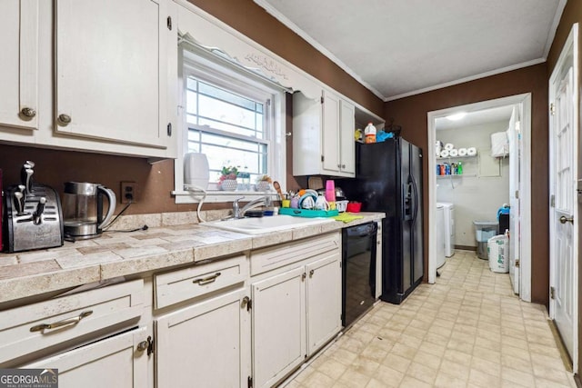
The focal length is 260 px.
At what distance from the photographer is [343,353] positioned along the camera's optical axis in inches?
71.1

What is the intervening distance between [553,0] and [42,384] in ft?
11.0

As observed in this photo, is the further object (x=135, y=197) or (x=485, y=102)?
(x=485, y=102)

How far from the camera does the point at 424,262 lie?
10.8 feet

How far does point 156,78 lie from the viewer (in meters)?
1.24

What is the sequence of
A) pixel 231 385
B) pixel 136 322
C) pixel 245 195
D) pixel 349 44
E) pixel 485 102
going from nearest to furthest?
pixel 136 322, pixel 231 385, pixel 245 195, pixel 349 44, pixel 485 102

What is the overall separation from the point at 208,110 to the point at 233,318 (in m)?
1.46

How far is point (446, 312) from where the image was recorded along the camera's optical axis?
2.47 meters

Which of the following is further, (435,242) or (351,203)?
(435,242)

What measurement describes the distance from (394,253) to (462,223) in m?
3.39

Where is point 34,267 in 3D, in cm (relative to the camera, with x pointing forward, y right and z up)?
(73, -71, -20)

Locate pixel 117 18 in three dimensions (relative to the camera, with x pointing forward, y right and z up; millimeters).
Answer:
(1109, -734, 744)

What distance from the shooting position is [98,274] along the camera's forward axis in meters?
0.76

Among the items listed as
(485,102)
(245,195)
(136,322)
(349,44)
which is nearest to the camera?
(136,322)

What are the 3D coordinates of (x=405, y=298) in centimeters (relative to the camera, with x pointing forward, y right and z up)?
(277, 121, -111)

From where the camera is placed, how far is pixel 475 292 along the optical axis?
9.75ft

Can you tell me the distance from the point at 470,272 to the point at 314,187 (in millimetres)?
2809

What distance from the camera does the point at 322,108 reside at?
7.79 ft

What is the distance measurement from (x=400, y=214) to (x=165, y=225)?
84.2 inches

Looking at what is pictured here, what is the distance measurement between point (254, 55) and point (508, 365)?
8.62 feet

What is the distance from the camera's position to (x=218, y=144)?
2.02 meters

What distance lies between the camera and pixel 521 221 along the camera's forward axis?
2.73 m

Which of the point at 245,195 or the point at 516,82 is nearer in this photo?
the point at 245,195
